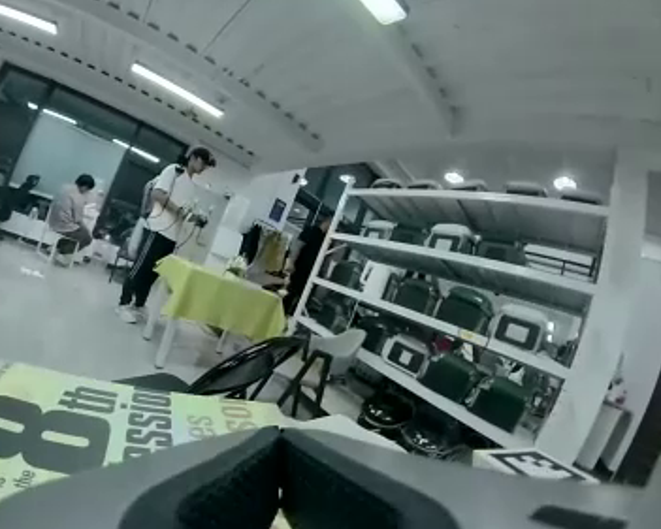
Between the spot at pixel (87, 294) and the spot at pixel (119, 223), the one more in the foreground is the spot at pixel (87, 294).
Between the spot at pixel (413, 253) and the spot at pixel (200, 36), the one more in the foreground is the spot at pixel (413, 253).
Between the spot at pixel (89, 234) and the spot at pixel (428, 358), the one more in the foreground is the spot at pixel (428, 358).
From where the picture was taken, the spot at pixel (473, 287) is about 221 centimeters away.
In the real scene, the spot at pixel (413, 253) and the spot at pixel (89, 234) are separated by 384 centimeters, point to point.
